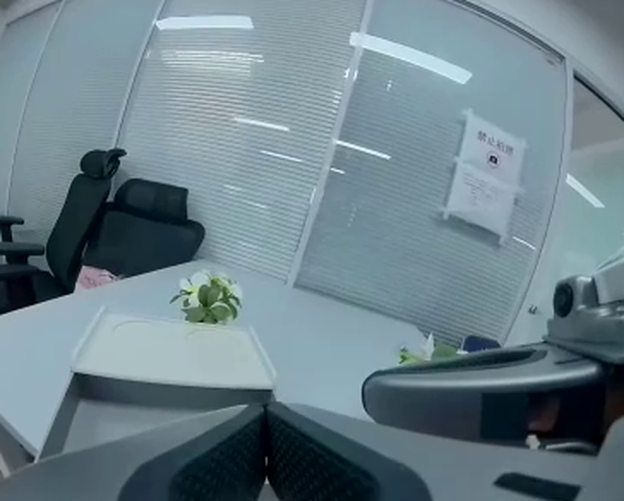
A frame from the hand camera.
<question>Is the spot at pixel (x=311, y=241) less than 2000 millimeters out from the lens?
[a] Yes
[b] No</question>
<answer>a</answer>
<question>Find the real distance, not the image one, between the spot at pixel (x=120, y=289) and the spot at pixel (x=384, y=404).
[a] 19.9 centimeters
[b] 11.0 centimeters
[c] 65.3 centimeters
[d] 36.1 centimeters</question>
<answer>c</answer>
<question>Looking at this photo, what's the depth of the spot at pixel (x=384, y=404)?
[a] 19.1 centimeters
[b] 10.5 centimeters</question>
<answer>b</answer>
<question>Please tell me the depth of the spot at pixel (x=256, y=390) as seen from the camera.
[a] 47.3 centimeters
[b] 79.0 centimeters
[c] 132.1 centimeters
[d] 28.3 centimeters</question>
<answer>d</answer>
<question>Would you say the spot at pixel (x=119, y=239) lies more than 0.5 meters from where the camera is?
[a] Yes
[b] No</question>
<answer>a</answer>
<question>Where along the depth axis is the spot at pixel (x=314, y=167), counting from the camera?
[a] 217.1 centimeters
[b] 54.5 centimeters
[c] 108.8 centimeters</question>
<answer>c</answer>
